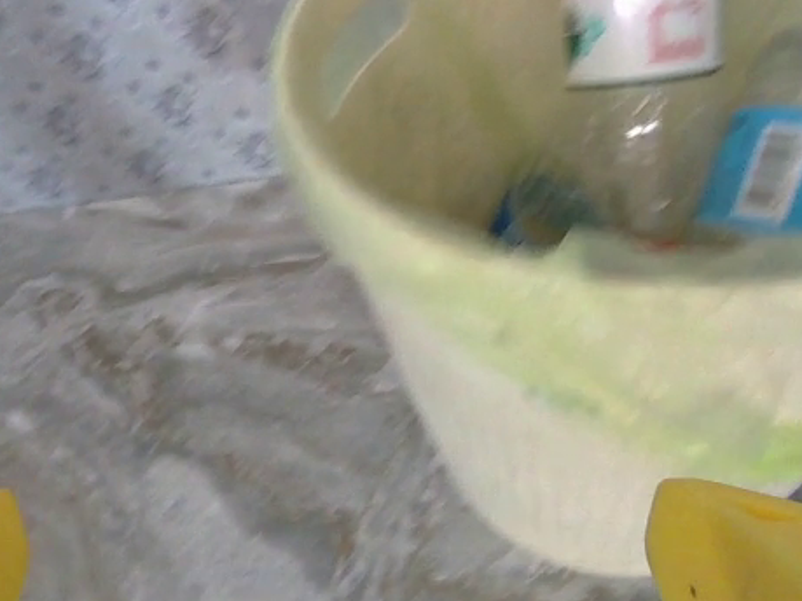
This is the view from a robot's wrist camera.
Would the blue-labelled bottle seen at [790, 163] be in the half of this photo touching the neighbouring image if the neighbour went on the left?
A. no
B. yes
A.
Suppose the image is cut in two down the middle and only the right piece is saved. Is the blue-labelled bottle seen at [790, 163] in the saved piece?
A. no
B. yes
B.
